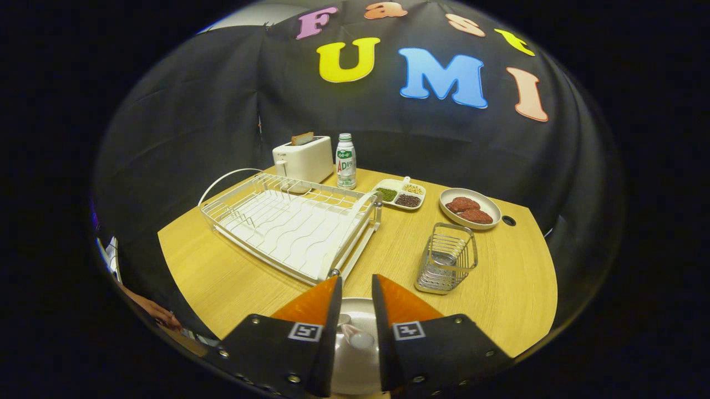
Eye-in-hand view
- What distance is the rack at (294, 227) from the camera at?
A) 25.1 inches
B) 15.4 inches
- B) 15.4 inches
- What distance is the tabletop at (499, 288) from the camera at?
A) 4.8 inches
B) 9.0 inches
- B) 9.0 inches
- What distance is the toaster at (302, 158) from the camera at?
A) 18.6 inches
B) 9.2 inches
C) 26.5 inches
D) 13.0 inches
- A) 18.6 inches
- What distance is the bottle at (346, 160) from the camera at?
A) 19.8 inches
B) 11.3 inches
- A) 19.8 inches
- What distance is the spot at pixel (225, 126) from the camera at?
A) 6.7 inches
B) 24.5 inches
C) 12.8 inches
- B) 24.5 inches
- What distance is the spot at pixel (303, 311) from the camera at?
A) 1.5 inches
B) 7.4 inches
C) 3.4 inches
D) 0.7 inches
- C) 3.4 inches
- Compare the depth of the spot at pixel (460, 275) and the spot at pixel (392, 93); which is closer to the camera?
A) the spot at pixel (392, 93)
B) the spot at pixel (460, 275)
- B) the spot at pixel (460, 275)
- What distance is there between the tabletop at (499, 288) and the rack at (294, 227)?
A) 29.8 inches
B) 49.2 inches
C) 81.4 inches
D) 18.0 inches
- D) 18.0 inches
